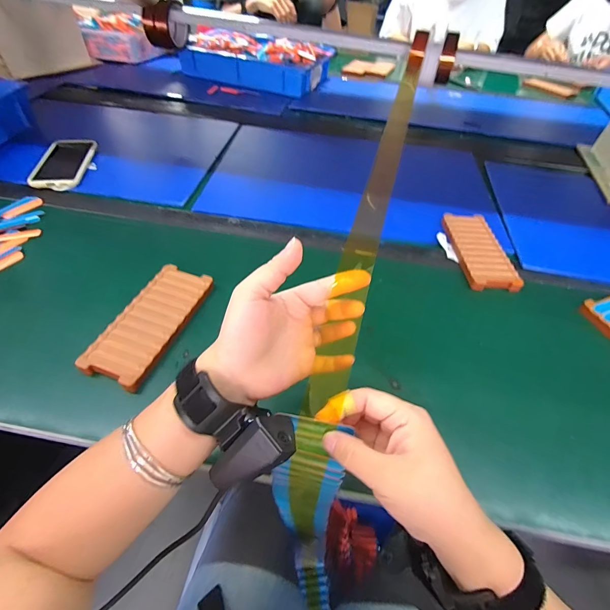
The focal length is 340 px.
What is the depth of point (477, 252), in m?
0.547
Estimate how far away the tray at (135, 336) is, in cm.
42.2
